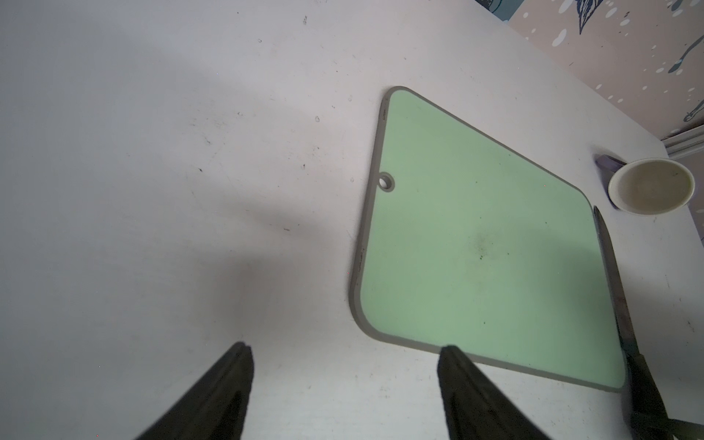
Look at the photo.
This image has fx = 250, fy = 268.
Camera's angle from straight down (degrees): 29
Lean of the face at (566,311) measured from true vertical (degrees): 89
